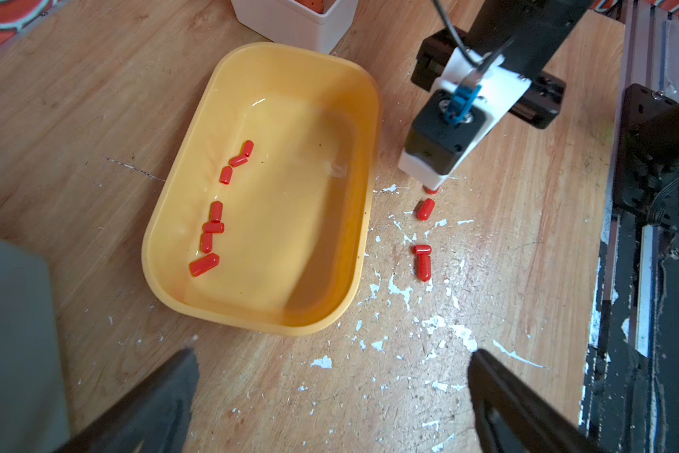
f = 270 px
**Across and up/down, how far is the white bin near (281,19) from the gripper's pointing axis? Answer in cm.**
left 5.3; up 12.7

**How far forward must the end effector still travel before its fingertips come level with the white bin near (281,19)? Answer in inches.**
12.5

